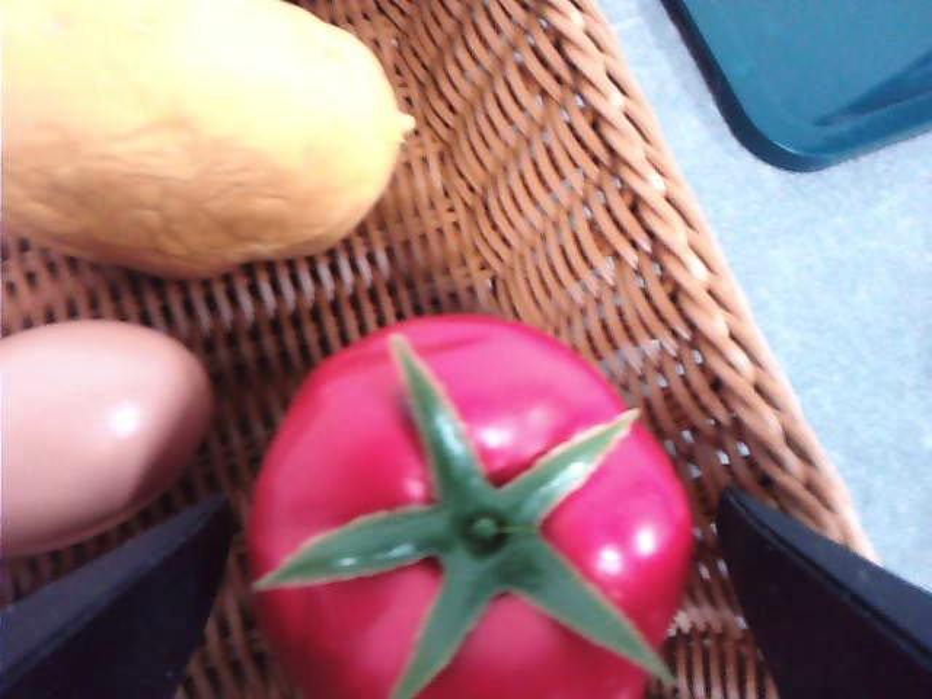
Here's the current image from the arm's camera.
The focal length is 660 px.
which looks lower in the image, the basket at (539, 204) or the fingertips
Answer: In the image, the fingertips appear lower than the basket at (539, 204).
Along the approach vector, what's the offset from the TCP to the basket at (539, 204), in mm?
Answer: Roughly 63 millimetres.
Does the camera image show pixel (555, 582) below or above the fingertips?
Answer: In the camera image, pixel (555, 582) is below the fingertips.
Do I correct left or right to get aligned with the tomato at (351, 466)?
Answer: It's left for the tomato at (351, 466).
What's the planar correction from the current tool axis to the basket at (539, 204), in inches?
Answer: In the gripper's own frame, pointing the fingers straight at the basket at (539, 204) calls for a shift of 0.6 inches to the right and 1.9 inches up.
